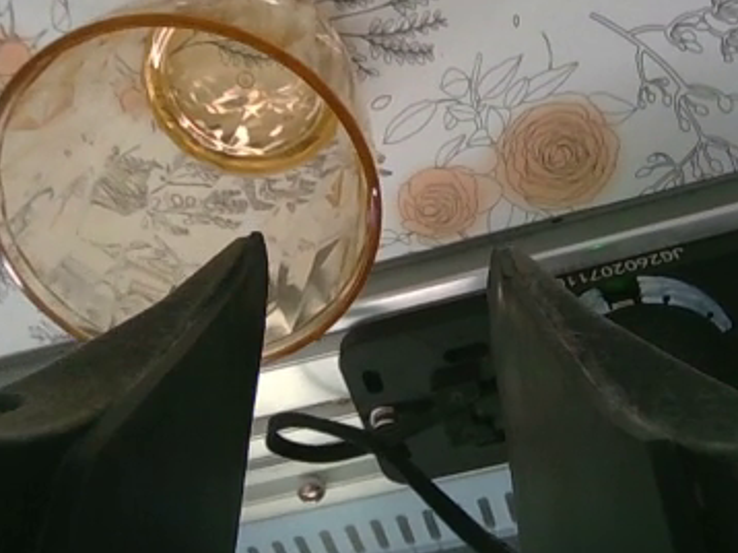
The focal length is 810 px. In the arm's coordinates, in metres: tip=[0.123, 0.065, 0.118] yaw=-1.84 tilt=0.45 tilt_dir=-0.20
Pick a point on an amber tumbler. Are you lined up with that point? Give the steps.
Amber tumbler: at (184, 124)
Going straight down, the gripper lands at: (383, 206)
Offset right in the image ~ -0.066 m
Offset up in the image ~ -0.016 m (measured in the arm's xy plane; from this camera angle, the point appears above the landing spot)
Image right, in the arm's axes = (cos(yaw), sin(yaw)) = (cos(-1.84), sin(-1.84)) = (-0.266, -0.964)
Image up, in the arm's axes = (-sin(yaw), cos(yaw)) = (0.964, -0.266)
Move = offset right * image right + offset up * image up = -0.066 * (-0.266, -0.964) + (-0.016) * (0.964, -0.266) = (0.002, 0.068) m
Target = tip + move = (0.123, 0.065) + (0.002, 0.068) = (0.125, 0.133) m
Length of the move = sqrt(0.002**2 + 0.068**2) = 0.068 m
Lined up (within 0.02 m)? 0.068 >= 0.02, so no
